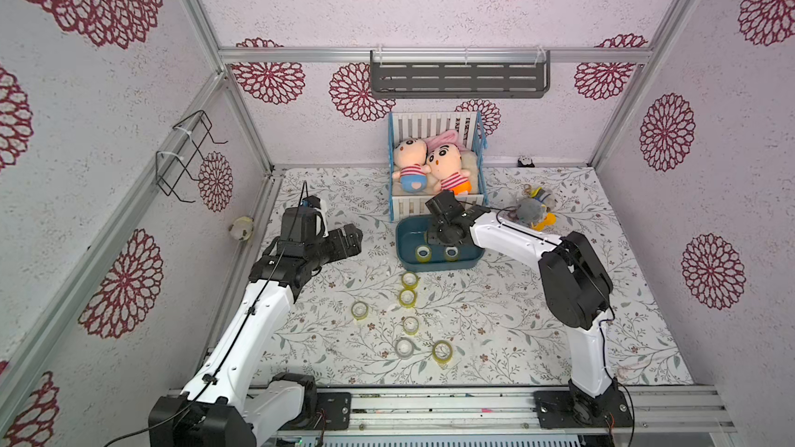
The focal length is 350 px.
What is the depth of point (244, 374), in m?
0.438
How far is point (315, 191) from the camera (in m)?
1.174
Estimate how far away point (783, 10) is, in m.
0.633
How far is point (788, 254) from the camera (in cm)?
63.3
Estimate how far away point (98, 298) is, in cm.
61.5
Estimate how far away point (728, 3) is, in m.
0.739
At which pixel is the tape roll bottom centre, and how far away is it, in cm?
(442, 350), 83.9 cm
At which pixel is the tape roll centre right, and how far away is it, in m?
(422, 253), 1.004 m
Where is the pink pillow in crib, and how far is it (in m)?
(451, 137), 1.141 m
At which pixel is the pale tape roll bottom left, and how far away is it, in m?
(404, 346), 0.846 m
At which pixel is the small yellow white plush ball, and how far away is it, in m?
(242, 227), 1.045 m
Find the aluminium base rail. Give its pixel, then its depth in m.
(437, 413), 0.765 m
